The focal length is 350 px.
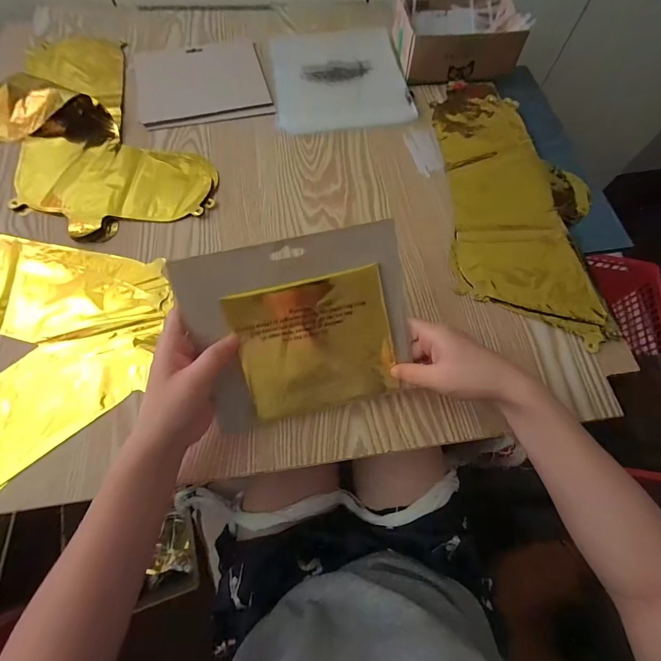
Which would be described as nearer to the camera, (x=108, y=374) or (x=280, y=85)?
(x=108, y=374)

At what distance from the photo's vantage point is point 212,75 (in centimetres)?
56.2

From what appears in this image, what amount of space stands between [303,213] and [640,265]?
2.587ft

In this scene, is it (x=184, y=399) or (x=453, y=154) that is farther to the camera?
(x=453, y=154)

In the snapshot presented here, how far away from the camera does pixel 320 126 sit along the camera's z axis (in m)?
0.522

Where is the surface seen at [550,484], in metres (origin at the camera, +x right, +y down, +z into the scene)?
(0.194, 0.135, 0.306)

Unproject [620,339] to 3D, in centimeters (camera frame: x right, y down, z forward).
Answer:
(32.9, 0.9, 38.3)

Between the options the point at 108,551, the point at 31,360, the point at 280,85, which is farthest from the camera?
the point at 280,85

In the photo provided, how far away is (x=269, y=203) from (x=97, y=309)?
243 millimetres

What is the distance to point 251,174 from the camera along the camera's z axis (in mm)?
485

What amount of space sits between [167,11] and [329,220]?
56.1cm

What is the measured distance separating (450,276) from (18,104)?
2.193 ft

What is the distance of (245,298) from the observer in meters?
0.289

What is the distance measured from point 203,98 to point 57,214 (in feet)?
0.920

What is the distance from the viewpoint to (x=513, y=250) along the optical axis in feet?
1.457

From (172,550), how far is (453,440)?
792 millimetres

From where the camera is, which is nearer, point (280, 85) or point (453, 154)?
point (453, 154)

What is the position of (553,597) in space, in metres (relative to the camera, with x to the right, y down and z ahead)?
(0.347, 0.412, 0.542)

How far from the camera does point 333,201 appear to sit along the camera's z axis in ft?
1.537

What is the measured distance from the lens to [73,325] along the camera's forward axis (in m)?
0.397

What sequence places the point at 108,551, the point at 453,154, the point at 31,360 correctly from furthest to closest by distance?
the point at 453,154 → the point at 31,360 → the point at 108,551

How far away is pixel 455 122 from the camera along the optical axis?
0.526 m

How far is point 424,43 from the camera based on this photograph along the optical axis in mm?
517
